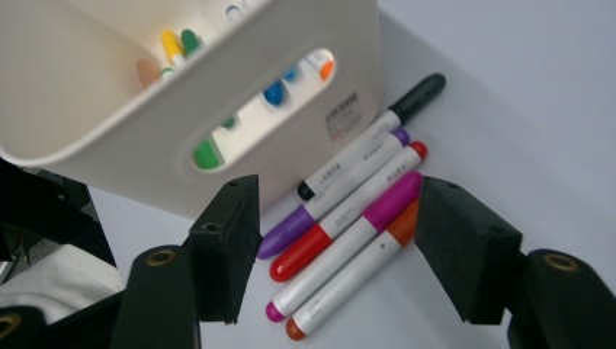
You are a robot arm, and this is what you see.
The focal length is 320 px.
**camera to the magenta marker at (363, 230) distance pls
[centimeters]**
Its depth is about 20.0 cm.

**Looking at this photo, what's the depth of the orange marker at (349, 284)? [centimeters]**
It's roughly 19.1 cm from the lens.

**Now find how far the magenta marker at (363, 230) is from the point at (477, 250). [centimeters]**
Straight line: 13.0 cm.

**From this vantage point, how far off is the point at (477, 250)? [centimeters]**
7.1 cm.

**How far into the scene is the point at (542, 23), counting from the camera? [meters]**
I'd say 0.228 m.

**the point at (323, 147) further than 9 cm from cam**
Yes.

